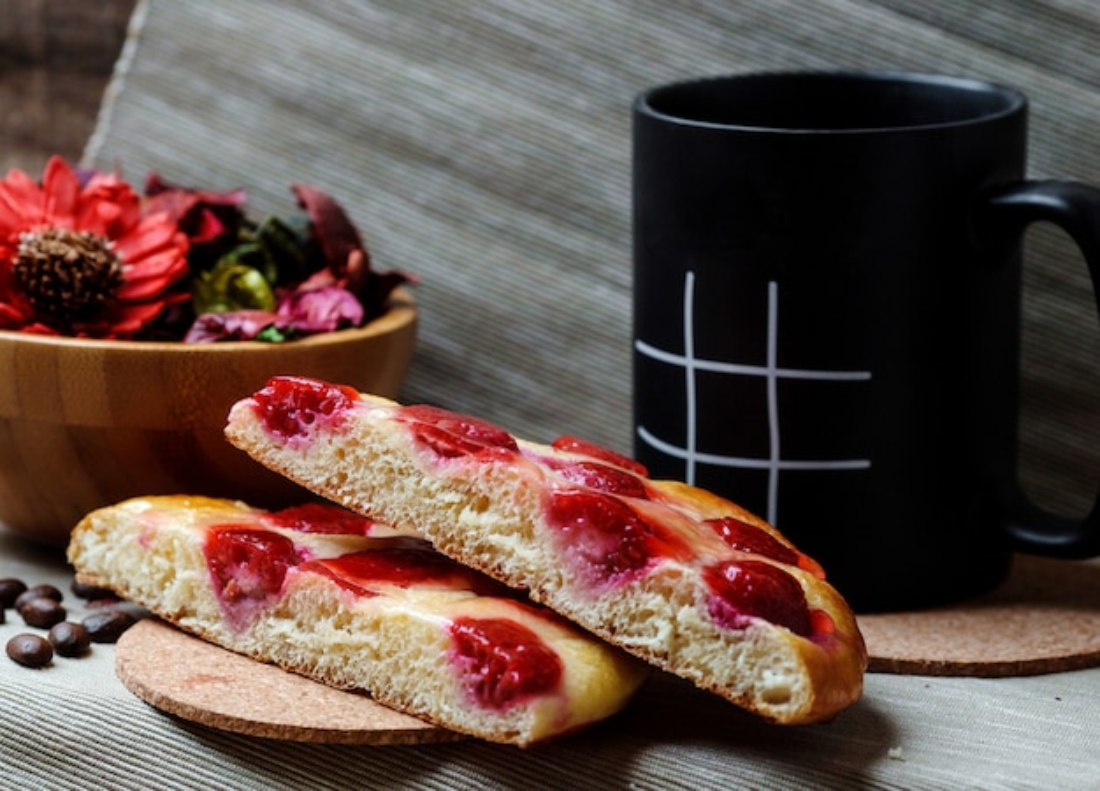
between pixel (x=1002, y=71) and the round cork trivet at pixel (x=255, y=693) which is further from camera
Tell me briefly. Answer: That's pixel (x=1002, y=71).
Tell me the distance from the viewpoint to the mug handle. Tell me briefly. Answer: 47.9 cm or so.
Depth estimate for pixel (x=731, y=36), please. Tell me briefly. Answer: The camera is 59.1 cm from pixel (x=731, y=36).
Guess how far pixel (x=1048, y=136) is from the lens. Tell me briefly. Answer: It's about 56.2 cm away.
Need depth of pixel (x=807, y=173) from the camera. Tell me briefly. Answer: It's about 48.1 cm away.
Could you work out the distance between the mug handle at pixel (x=1085, y=232) and pixel (x=1002, y=71)? Tell me briefly. Answer: Around 9.7 cm, point to point.
